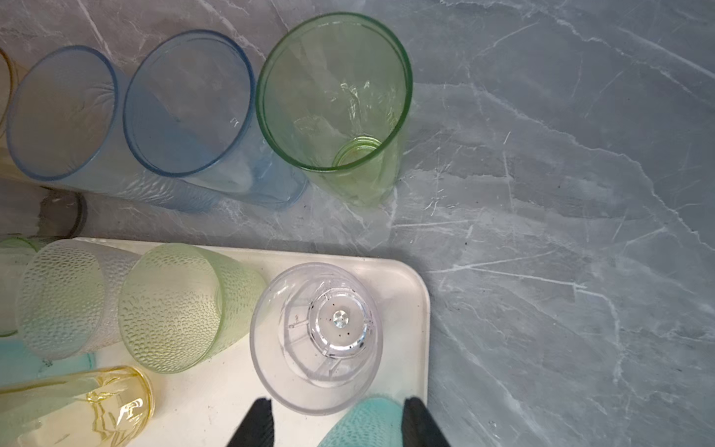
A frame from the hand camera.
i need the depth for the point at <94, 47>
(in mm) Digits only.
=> 383
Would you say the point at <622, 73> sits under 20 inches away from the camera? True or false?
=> true
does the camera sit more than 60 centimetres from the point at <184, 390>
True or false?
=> false
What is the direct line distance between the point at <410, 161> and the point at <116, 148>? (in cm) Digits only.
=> 22.2
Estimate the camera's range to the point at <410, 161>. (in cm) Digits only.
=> 30.5
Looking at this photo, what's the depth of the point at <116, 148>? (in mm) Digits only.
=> 197
